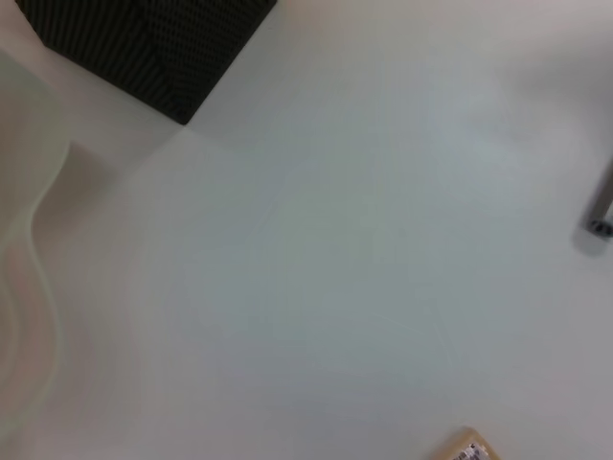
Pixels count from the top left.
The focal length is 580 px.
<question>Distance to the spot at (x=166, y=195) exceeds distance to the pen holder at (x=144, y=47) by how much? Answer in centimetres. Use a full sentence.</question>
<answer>Seen from the camera, the spot at (x=166, y=195) lies further off than the pen holder at (x=144, y=47) by about 3.5 centimetres.</answer>
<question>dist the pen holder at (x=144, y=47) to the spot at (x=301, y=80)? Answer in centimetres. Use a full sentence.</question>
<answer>The vector from the pen holder at (x=144, y=47) to the spot at (x=301, y=80) has a length of 7.1 centimetres.</answer>
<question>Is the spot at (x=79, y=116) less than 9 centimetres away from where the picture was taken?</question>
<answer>no</answer>
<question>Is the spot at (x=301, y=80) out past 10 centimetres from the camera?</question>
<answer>yes</answer>
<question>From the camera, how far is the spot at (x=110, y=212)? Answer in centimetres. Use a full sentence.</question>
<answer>From the viewpoint of this photo, the spot at (x=110, y=212) is 22.0 centimetres away.</answer>
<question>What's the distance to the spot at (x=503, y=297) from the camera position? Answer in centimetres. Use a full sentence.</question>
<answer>The spot at (x=503, y=297) sits 21.1 centimetres from the camera.</answer>
